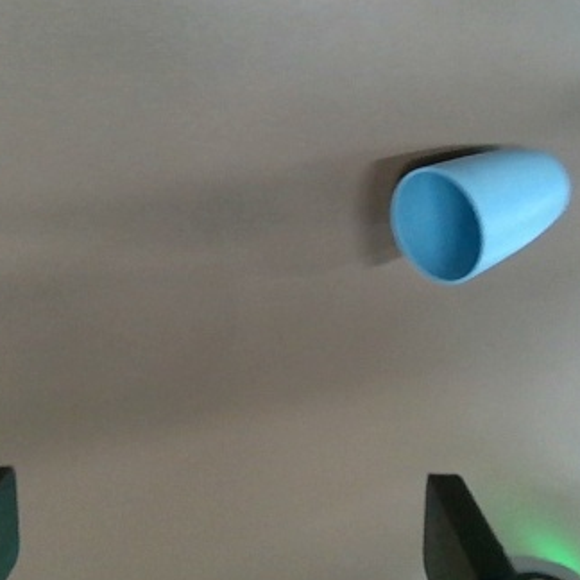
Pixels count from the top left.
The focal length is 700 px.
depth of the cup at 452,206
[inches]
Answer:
19.1 in
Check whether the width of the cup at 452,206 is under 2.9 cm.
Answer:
nope
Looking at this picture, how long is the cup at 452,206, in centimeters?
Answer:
12.2 cm
